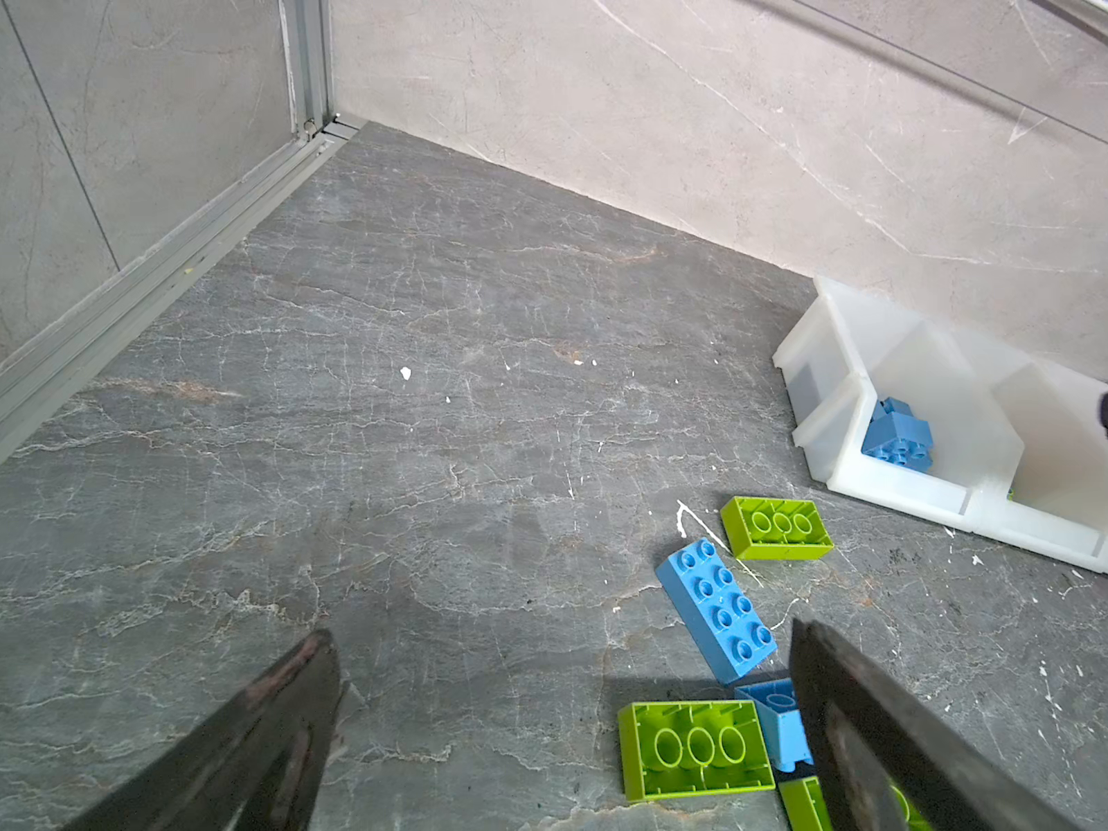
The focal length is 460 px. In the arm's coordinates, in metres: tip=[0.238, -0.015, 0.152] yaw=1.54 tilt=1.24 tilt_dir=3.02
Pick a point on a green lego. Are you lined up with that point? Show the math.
Green lego: pixel (690, 746)
Where the gripper would land, going straight down: (475, 772)
Offset right in the picture ≈ 0.096 m
Offset up in the picture ≈ 0.010 m
Picture right, in the arm's axes = (cos(yaw), sin(yaw)) = (cos(1.54), sin(1.54)) = (0.031, 1.000)
Picture up, in the arm's axes = (-sin(yaw), cos(yaw)) = (-1.000, 0.031)
Move = offset right * picture right + offset up * picture up = 0.096 * (0.031, 1.000) + 0.010 * (-1.000, 0.031) = (-0.007, 0.096) m
Goal = tip + move = (0.238, -0.015) + (-0.007, 0.096) = (0.231, 0.081) m
Distance to move = sqrt((-0.007)^2 + 0.096^2) = 0.096 m
Lined up (within 0.02 m)? 0.096 >= 0.02, so no
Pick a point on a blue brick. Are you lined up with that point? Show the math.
Blue brick: pixel (727, 630)
Where the gripper would land, going straight down: (475, 772)
Offset right in the picture ≈ 0.121 m
Offset up in the picture ≈ 0.057 m
Picture right, in the arm's axes = (cos(yaw), sin(yaw)) = (cos(1.54), sin(1.54)) = (0.031, 1.000)
Picture up, in the arm's axes = (-sin(yaw), cos(yaw)) = (-1.000, 0.031)
Move = offset right * picture right + offset up * picture up = 0.121 * (0.031, 1.000) + 0.057 * (-1.000, 0.031) = (-0.053, 0.123) m
Goal = tip + move = (0.238, -0.015) + (-0.053, 0.123) = (0.185, 0.108) m
Distance to move = sqrt((-0.053)^2 + 0.123^2) = 0.134 m
Lined up (within 0.02 m)? 0.134 >= 0.02, so no
